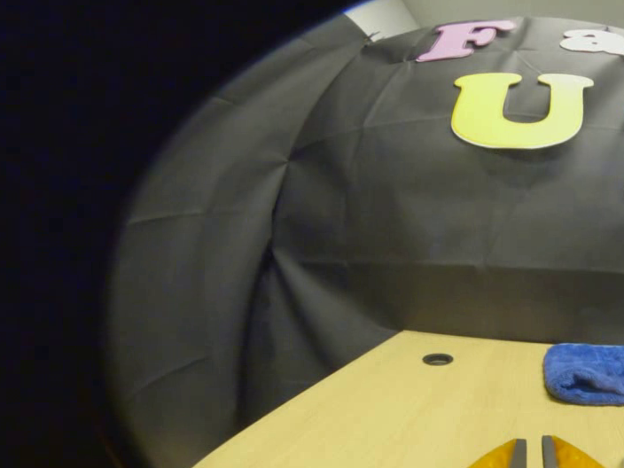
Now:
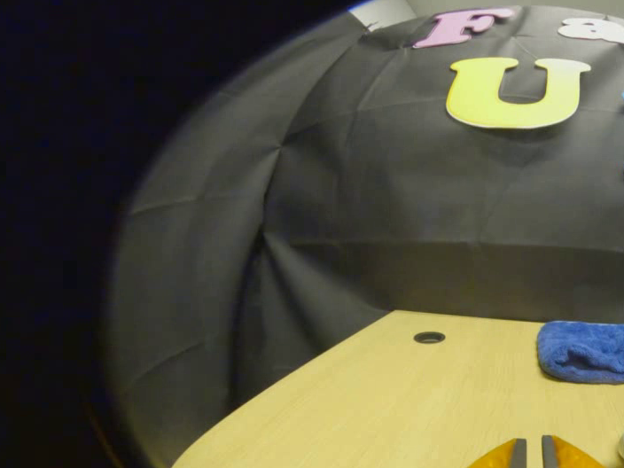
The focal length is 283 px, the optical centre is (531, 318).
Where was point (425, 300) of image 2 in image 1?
[433, 322]
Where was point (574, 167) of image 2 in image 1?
[579, 187]
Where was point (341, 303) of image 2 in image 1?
[350, 322]
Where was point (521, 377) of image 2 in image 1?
[528, 399]
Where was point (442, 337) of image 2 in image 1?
[450, 359]
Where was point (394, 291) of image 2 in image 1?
[403, 311]
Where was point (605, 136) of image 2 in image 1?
[609, 155]
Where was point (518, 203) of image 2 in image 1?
[524, 225]
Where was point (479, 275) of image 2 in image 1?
[487, 296]
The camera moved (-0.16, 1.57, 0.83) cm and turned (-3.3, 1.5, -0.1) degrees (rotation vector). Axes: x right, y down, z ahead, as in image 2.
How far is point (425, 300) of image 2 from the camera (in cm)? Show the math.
Match in image 1: (433, 322)
Lens distortion: too large to triangulate
Estimated depth ≈ 62.4 cm
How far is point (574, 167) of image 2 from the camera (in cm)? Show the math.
Match in image 1: (579, 187)
Lens distortion: too large to triangulate
Estimated depth ≈ 53.1 cm
